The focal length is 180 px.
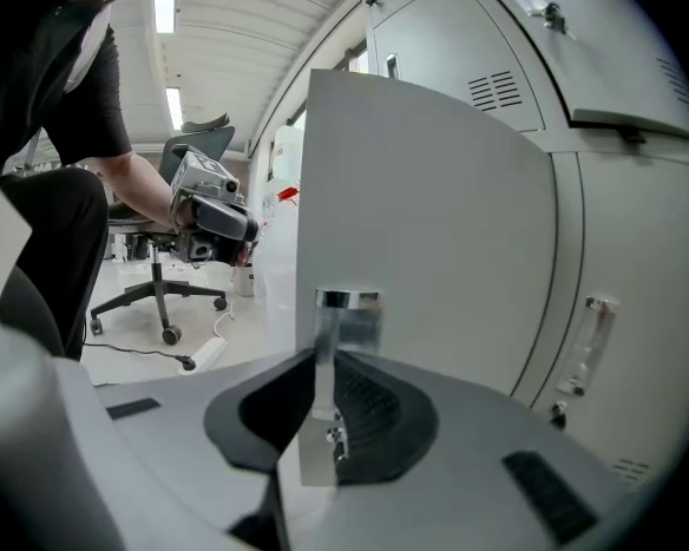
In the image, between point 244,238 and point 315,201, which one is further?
point 244,238

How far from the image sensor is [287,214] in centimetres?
38.7

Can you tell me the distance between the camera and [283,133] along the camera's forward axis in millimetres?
1175

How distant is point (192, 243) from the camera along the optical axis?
0.202m

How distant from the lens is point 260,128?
9.092ft

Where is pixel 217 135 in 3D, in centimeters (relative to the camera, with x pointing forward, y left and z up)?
(74.9, 76.6, 85.3)

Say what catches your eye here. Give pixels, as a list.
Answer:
- chrome handle (346, 310)
- door (432, 212)

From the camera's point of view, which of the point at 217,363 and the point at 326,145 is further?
the point at 217,363

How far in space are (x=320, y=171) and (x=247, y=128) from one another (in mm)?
4744

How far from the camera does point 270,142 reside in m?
3.180

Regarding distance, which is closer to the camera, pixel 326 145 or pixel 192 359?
pixel 326 145

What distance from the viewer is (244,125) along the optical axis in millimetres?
2781

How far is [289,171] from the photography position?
1.249m

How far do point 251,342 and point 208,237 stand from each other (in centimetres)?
48.1

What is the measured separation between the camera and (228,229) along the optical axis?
0.545ft

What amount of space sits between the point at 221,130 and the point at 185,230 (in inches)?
44.28

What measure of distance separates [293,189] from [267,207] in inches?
44.04

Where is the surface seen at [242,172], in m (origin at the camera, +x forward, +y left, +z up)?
(3.651, 2.541, 2.562)
